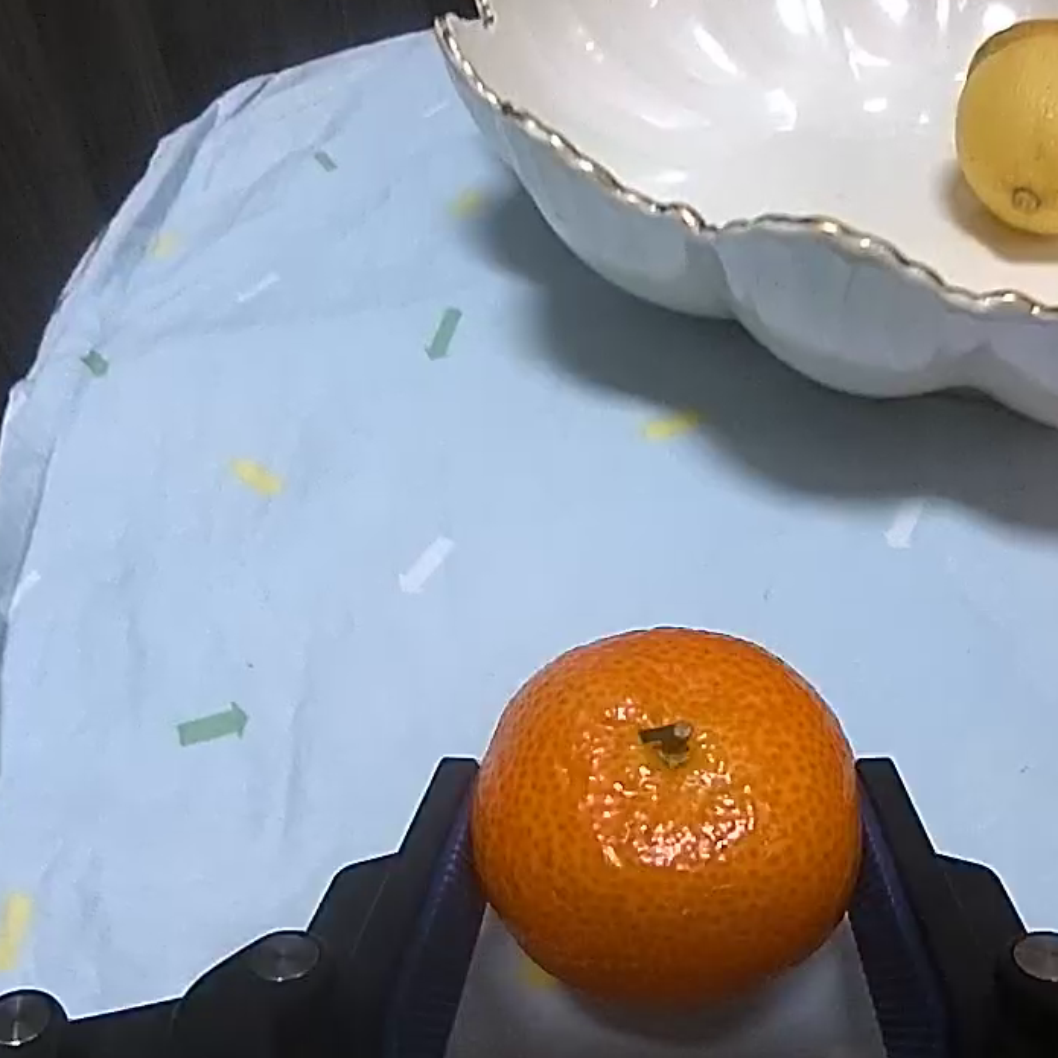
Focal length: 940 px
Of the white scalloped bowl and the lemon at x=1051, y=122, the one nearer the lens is the lemon.
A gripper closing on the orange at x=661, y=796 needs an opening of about 0.043 meters.
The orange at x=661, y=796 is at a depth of 0.093 meters.
